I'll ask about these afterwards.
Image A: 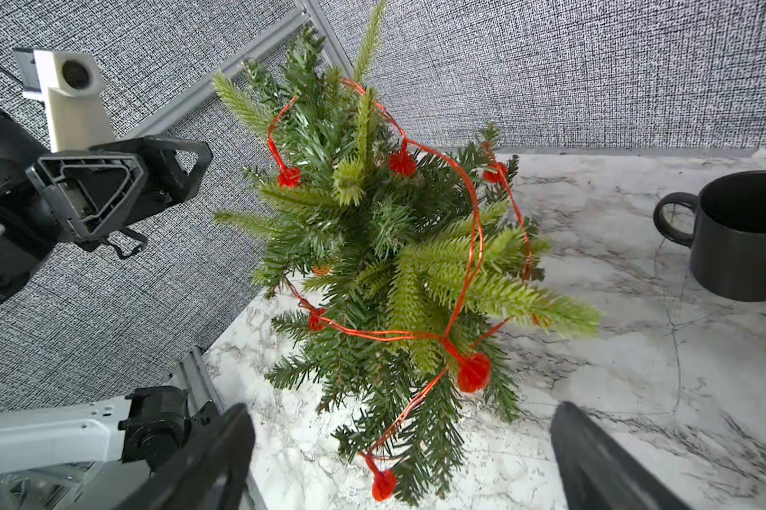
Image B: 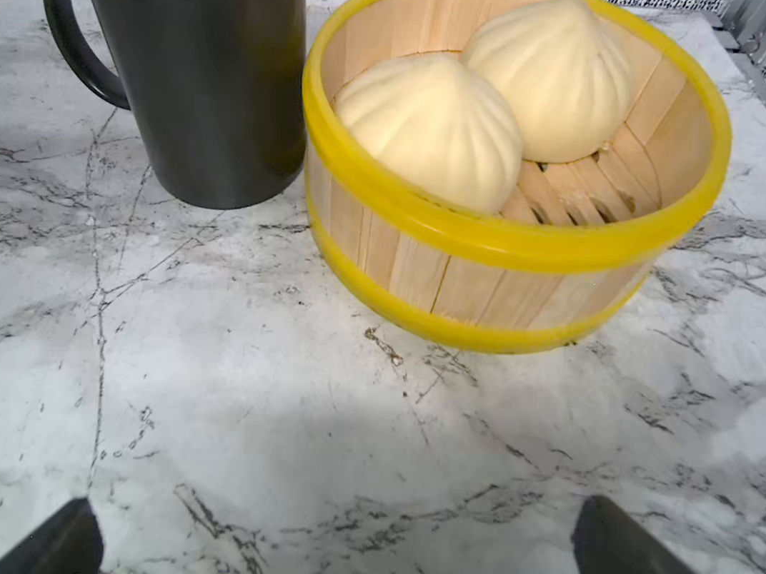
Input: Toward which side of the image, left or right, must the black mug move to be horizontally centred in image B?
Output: right
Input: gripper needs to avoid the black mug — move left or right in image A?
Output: left
